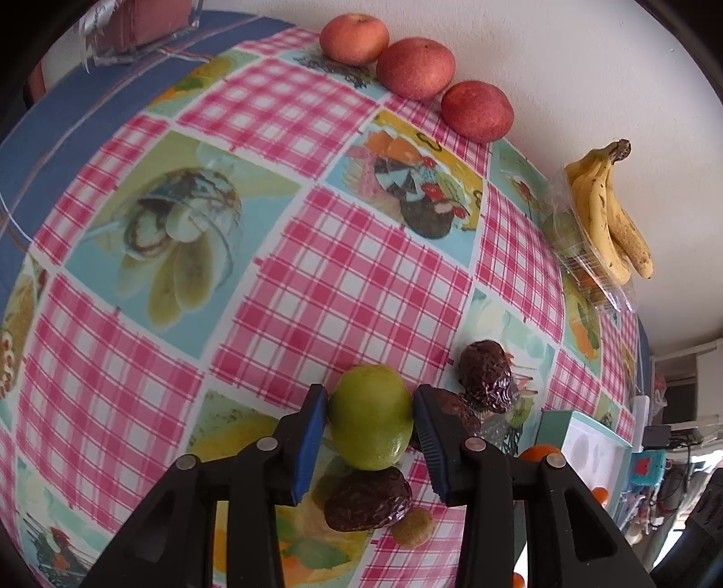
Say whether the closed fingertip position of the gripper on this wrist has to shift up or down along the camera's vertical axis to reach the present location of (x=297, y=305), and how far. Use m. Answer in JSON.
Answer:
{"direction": "up", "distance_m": 0.041}

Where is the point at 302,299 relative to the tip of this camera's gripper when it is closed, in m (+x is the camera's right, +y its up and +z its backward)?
(-0.032, 0.045, -0.008)

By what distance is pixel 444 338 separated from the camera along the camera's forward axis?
167 mm

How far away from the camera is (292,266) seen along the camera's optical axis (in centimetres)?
13.9

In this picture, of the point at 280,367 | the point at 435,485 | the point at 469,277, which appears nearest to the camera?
the point at 435,485

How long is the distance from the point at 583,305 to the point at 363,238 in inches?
10.82

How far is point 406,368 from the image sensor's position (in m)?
0.154

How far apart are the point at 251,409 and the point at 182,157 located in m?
0.155

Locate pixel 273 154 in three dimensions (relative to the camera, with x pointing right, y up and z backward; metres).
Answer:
(-0.058, 0.102, -0.145)

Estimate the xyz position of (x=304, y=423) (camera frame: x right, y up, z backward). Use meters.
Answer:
(-0.021, -0.036, -0.089)

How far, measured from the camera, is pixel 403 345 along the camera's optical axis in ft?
0.509

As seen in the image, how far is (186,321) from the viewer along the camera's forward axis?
4.48 inches

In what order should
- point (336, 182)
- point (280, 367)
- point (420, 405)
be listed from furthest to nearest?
point (336, 182) > point (280, 367) > point (420, 405)

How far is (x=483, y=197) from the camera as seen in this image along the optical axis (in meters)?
0.210

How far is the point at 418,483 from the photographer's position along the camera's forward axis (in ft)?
0.468

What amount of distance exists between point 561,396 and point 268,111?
344mm

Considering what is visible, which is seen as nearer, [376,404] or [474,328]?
[376,404]

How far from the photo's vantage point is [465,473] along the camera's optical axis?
68mm

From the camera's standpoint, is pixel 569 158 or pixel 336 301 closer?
pixel 336 301

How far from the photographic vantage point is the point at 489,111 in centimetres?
18.8

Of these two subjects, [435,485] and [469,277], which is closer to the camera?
[435,485]

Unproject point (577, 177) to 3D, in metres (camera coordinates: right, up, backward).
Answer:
(0.214, 0.142, -0.192)

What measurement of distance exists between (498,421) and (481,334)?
0.217 ft

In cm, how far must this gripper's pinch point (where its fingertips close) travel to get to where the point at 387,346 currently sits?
3.1

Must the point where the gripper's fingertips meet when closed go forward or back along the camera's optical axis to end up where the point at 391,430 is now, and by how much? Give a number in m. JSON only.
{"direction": "back", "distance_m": 0.024}

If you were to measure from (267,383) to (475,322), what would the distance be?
0.444 feet

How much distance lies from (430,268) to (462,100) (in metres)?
0.183
